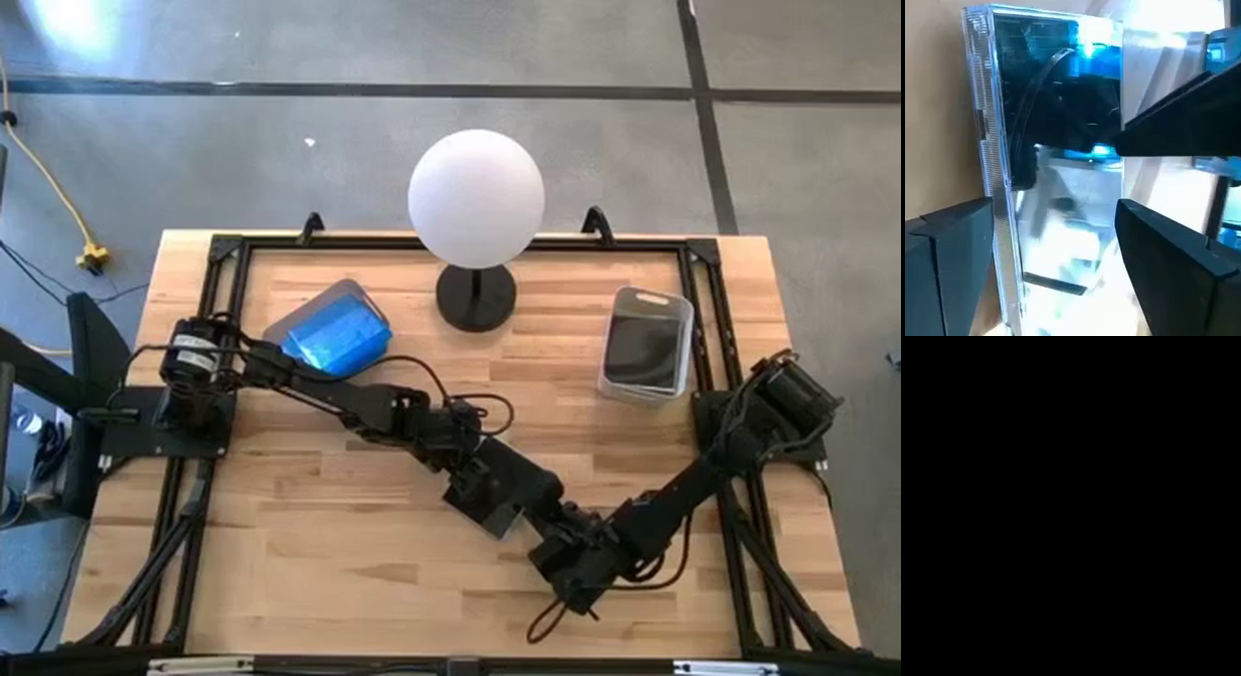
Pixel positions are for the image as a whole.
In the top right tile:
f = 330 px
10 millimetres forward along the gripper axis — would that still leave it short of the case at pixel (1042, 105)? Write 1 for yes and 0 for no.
1
